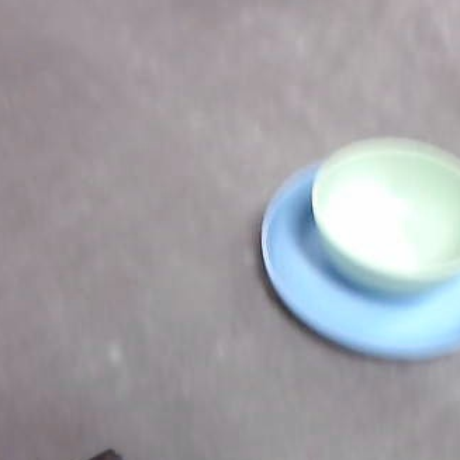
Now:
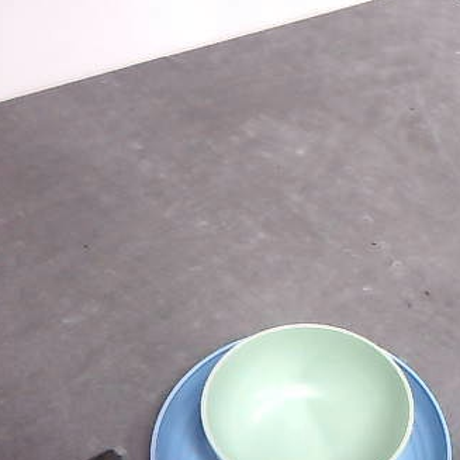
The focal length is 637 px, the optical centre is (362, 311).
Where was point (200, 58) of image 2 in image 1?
out of view
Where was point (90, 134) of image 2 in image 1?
[74, 16]
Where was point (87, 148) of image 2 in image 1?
[71, 32]
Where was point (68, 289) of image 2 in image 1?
[55, 182]
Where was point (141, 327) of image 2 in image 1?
[134, 225]
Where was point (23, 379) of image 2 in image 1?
[12, 274]
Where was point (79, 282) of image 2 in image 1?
[67, 175]
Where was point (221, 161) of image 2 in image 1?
[215, 51]
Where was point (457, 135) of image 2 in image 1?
out of view
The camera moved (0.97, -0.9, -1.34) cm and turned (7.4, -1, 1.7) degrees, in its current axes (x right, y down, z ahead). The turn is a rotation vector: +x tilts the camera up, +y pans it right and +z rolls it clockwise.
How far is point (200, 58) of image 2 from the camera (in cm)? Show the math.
Same point in image 1: out of view, so can't triangulate
Depth ≈ 86.0 cm
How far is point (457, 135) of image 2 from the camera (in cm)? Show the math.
Same point in image 1: out of view, so can't triangulate
Depth ≈ 78.9 cm
